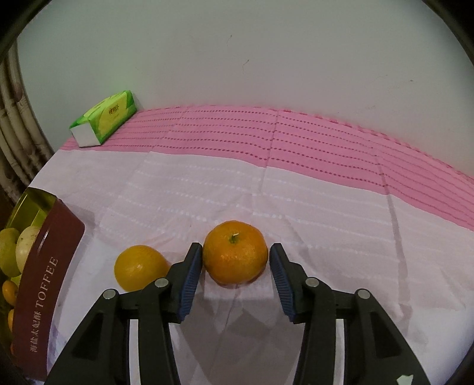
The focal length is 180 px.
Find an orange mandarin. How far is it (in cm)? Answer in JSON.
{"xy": [235, 256], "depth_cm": 9.4}
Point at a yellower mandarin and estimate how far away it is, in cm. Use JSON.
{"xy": [138, 266], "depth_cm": 9.2}
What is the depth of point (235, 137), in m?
0.218
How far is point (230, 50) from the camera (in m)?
0.207
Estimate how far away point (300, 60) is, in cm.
19.2
